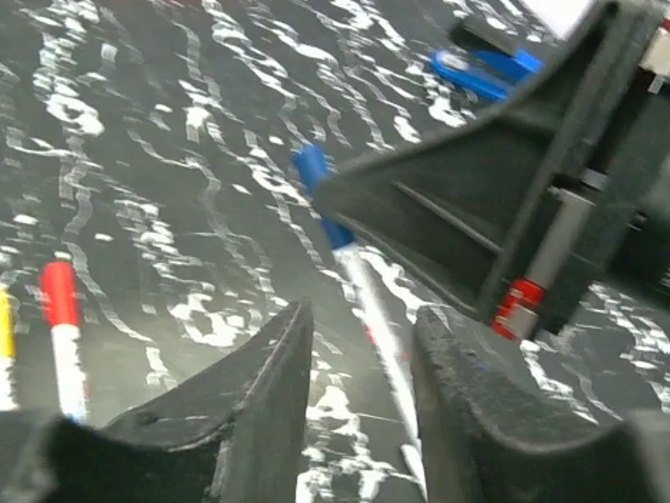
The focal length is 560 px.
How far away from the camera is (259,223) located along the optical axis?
1.347 ft

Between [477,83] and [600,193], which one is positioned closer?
[600,193]

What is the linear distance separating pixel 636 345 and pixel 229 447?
44.7 centimetres

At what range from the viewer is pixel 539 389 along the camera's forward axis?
39.5 cm

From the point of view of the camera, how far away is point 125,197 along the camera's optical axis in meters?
0.395

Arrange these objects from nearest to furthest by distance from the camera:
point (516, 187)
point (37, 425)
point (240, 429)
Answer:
point (37, 425), point (240, 429), point (516, 187)

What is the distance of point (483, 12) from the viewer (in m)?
0.639

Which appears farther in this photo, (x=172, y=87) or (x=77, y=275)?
(x=172, y=87)

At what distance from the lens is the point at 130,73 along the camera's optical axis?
0.456 m

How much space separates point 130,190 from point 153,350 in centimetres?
12.1

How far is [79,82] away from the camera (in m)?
0.439

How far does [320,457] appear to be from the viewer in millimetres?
334

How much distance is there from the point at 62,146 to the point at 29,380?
0.561ft

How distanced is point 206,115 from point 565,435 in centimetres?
42.8

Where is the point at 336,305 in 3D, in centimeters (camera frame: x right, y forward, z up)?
(0.1, 39.0, -3.7)

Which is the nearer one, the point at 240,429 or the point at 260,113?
the point at 240,429

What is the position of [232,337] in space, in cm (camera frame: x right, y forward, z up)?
(-6.5, 36.0, -5.5)

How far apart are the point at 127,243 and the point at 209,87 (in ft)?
0.534

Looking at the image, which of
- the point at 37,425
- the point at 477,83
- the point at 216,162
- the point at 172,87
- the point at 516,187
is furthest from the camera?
the point at 477,83

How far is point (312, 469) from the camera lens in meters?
0.329

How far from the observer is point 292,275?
0.395 m

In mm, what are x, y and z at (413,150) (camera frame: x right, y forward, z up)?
(26, 184, 33)

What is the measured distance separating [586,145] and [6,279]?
1.095 ft
